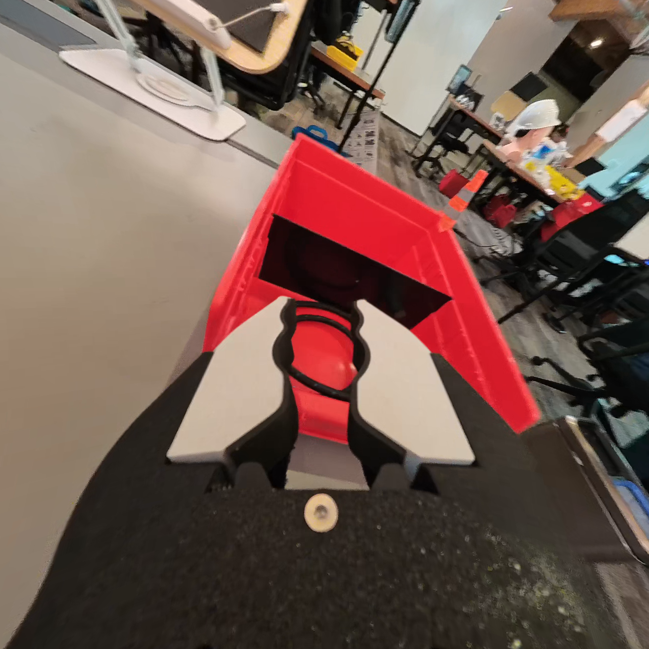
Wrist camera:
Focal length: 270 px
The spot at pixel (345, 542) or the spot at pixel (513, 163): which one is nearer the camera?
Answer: The spot at pixel (345, 542) is in front.
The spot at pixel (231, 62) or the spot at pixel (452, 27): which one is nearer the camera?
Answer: The spot at pixel (231, 62) is in front.
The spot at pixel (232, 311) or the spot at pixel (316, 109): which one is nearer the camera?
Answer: The spot at pixel (232, 311) is in front.
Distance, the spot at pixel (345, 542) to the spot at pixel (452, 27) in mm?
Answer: They're about 7273 mm apart.
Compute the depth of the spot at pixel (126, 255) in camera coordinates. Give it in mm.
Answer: Around 235 mm.
